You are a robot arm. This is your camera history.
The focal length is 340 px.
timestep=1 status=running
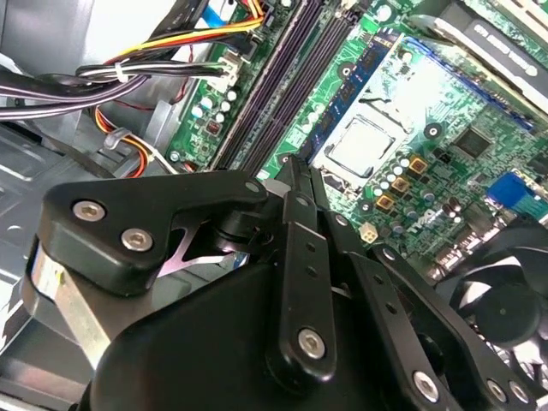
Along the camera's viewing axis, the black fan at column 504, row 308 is 19 cm out.
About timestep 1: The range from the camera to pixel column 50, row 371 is 21 cm.
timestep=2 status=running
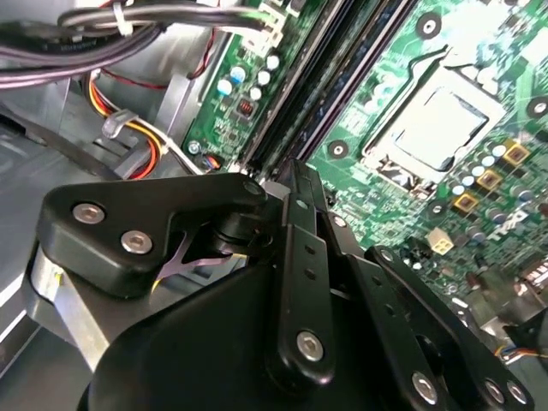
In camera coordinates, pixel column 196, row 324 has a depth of 7 cm.
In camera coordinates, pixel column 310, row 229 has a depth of 11 cm.
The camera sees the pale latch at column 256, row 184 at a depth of 12 cm.
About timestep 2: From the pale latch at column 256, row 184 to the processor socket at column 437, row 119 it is 12 cm.
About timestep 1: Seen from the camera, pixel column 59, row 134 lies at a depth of 21 cm.
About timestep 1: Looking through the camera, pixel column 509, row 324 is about 18 cm away.
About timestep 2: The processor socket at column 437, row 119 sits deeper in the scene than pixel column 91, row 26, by 6 cm.
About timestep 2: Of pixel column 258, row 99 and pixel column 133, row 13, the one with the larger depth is pixel column 258, row 99.
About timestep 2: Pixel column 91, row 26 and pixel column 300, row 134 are 11 cm apart.
